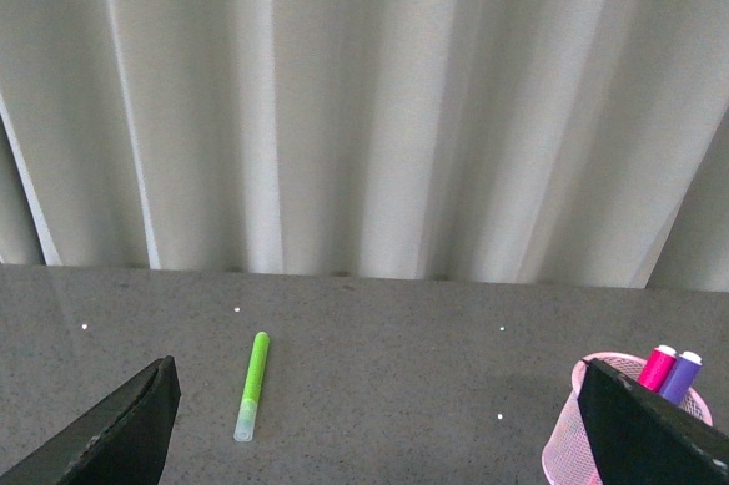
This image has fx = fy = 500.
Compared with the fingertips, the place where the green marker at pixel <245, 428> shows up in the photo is lower.
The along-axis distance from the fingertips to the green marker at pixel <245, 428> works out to 9.1 inches.
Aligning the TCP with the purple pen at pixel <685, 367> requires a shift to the right.
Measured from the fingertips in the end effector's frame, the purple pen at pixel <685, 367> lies 8.9 inches to the right, 5.7 inches down and 6.8 inches forward.
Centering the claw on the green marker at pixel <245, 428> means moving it 3.2 inches to the left and 10.4 inches down.
